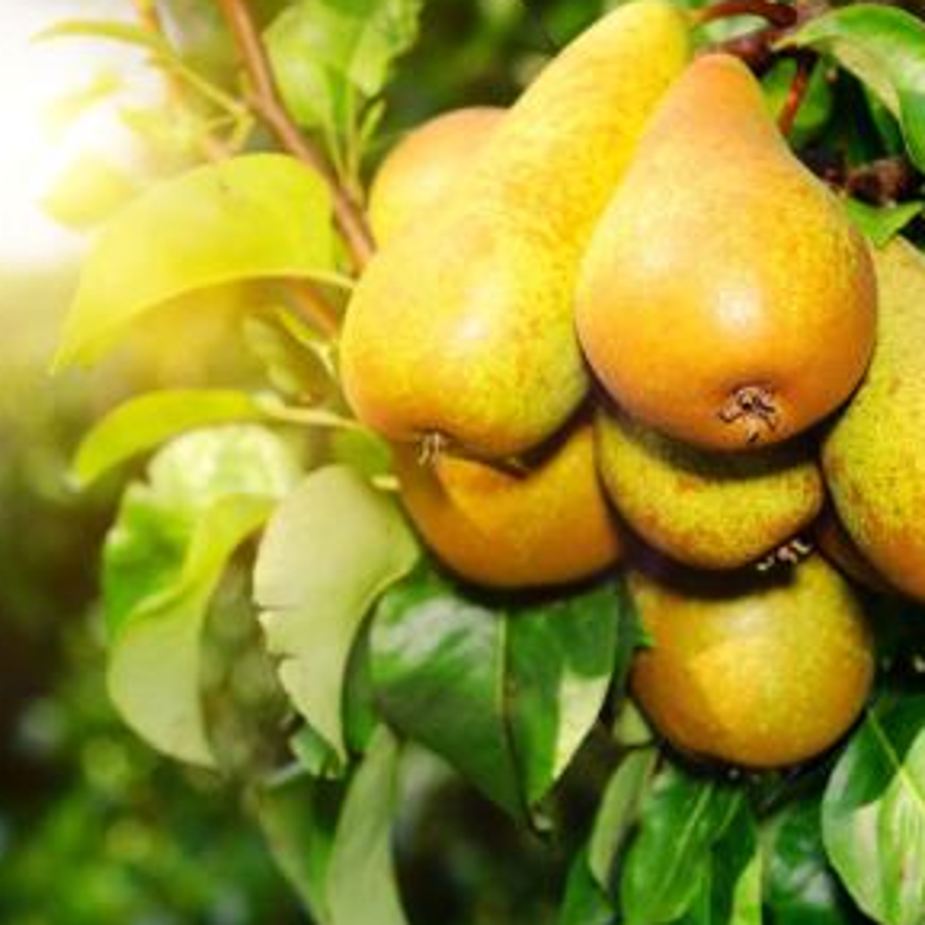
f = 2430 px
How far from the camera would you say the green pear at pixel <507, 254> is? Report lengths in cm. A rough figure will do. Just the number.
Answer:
53
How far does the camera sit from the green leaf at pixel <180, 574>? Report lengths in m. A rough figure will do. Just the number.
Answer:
0.63
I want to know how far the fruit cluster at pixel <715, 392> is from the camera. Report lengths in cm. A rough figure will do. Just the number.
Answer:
50
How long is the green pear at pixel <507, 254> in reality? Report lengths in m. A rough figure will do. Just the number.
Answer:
0.11
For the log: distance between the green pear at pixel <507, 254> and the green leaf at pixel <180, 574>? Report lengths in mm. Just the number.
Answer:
148
